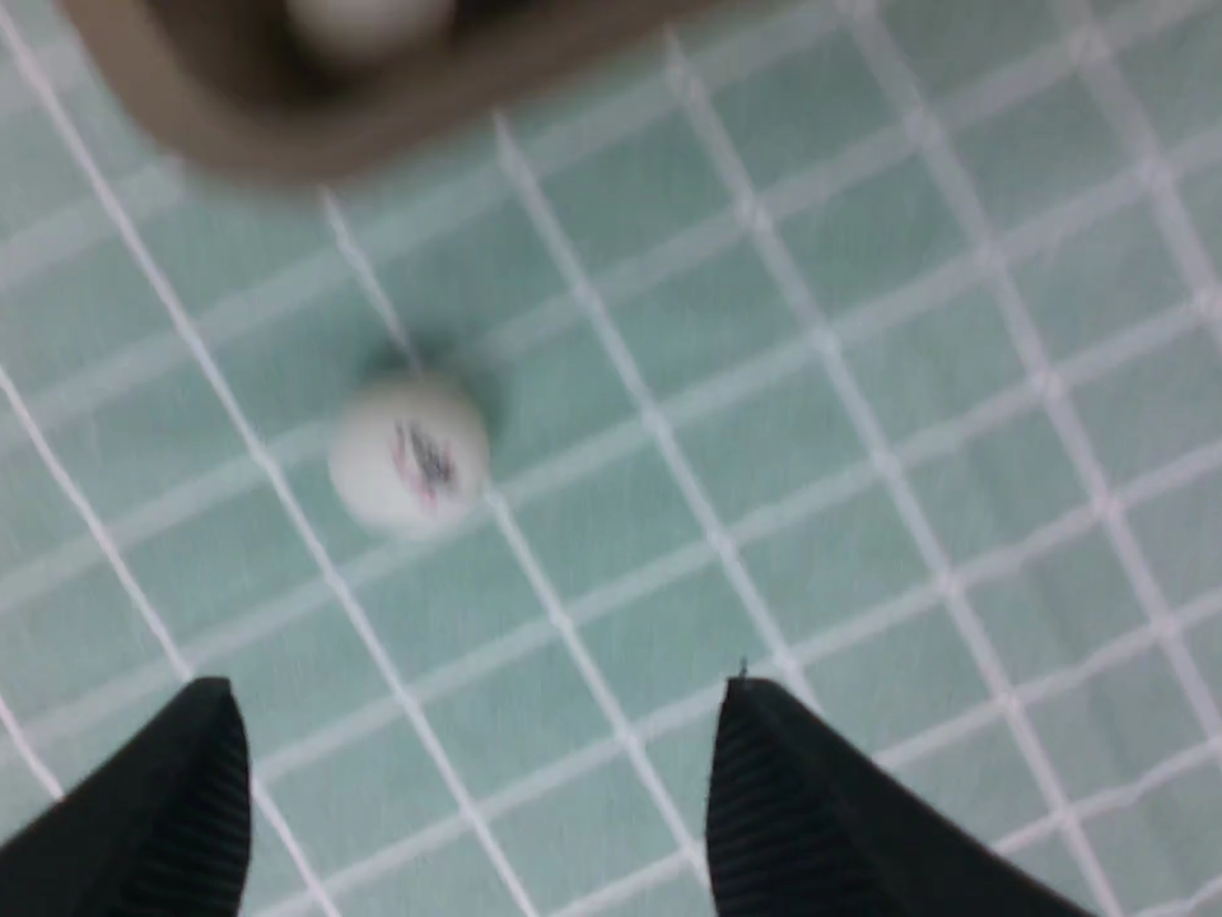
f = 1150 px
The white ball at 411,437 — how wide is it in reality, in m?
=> Approximately 0.043 m
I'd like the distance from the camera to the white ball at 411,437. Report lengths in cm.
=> Approximately 30.8 cm
